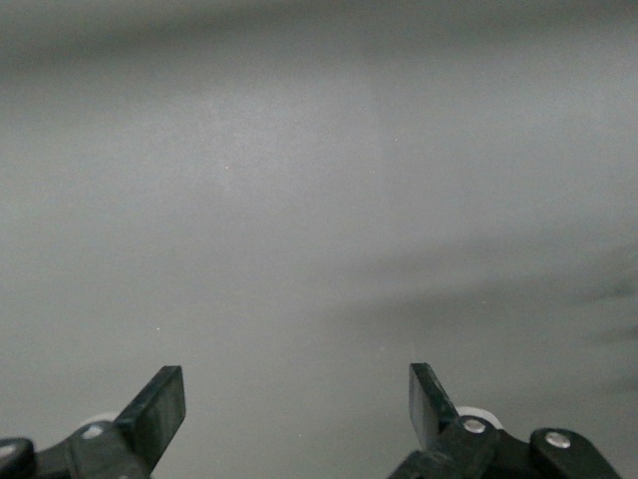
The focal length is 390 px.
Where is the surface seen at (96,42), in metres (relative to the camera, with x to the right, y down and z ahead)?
(-0.293, -0.261, 0.497)

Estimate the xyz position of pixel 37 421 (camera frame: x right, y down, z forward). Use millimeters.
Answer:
(-435, 271, 586)

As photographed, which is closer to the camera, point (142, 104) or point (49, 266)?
point (142, 104)

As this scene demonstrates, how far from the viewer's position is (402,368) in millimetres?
564

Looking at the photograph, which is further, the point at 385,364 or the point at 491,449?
the point at 385,364

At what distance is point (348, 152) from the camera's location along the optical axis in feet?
1.691

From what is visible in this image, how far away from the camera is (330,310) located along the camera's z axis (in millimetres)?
551

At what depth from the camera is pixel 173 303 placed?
55.3cm

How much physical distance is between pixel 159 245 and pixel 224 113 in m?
0.204

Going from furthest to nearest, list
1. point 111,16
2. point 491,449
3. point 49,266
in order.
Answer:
point 49,266, point 111,16, point 491,449

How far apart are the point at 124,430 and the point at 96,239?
0.501 m

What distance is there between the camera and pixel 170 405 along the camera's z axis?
139 mm

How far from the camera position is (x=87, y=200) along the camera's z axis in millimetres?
530

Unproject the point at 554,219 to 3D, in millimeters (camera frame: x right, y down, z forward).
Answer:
(319, -34, 526)

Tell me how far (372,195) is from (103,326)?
432 millimetres

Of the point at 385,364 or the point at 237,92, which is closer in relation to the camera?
the point at 237,92

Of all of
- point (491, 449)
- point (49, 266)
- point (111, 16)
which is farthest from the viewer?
point (49, 266)

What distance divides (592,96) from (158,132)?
575 mm

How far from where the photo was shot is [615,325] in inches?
21.63

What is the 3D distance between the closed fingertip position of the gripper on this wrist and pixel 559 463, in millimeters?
101

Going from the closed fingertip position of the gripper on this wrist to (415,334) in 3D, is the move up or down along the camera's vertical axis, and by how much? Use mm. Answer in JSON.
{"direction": "down", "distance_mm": 69}

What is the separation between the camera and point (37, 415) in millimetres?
584

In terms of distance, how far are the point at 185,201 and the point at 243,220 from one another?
0.273 ft

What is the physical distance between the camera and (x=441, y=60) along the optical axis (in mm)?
495

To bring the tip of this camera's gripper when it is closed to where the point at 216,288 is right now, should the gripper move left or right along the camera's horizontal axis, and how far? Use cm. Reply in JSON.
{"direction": "left", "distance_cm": 13.9}

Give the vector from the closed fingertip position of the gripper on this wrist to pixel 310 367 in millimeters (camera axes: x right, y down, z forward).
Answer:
(-7, 119, 401)

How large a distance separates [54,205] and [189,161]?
0.664 ft
